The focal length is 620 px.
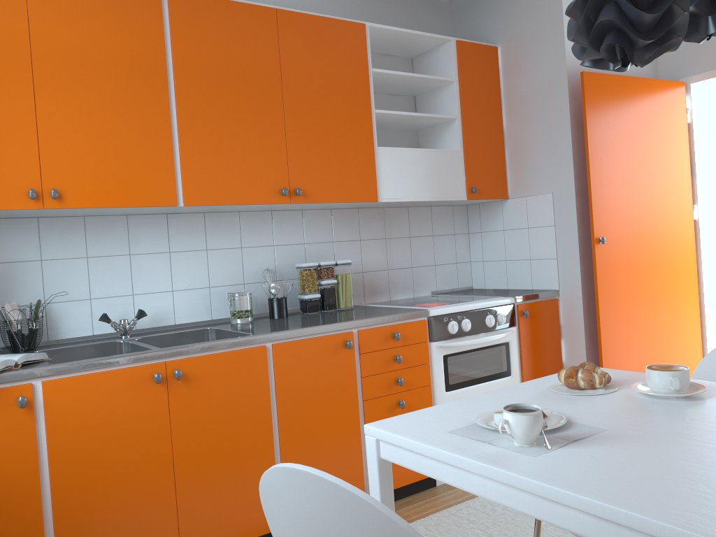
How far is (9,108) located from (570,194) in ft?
8.97

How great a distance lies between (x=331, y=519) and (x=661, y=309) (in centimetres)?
325

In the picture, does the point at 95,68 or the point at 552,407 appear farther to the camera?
the point at 95,68

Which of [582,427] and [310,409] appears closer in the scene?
[582,427]

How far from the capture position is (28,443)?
2.01 metres

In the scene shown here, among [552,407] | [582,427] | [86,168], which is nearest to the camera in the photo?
[582,427]

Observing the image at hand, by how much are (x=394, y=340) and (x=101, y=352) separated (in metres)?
1.28

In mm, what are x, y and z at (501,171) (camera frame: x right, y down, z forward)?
(976, -541, 3728)

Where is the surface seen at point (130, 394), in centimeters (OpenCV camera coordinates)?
(-74, 47, 219)

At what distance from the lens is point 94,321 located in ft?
9.08

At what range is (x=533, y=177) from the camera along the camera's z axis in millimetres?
3600

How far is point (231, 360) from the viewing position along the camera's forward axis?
2.40 meters

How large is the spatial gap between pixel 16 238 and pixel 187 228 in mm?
746

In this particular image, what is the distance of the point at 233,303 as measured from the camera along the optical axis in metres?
2.94

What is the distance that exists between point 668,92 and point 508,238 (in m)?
1.23

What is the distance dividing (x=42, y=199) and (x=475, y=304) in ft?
6.68

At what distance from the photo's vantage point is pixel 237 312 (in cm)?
293

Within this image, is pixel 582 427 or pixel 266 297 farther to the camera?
pixel 266 297

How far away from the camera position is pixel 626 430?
48.9 inches

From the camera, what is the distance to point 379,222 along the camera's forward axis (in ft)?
12.0

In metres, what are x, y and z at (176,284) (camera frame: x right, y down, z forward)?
(-0.78, 0.11, 2.98)

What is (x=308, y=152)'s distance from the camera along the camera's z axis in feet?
9.80

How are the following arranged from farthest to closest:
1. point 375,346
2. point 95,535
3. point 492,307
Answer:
point 492,307 → point 375,346 → point 95,535
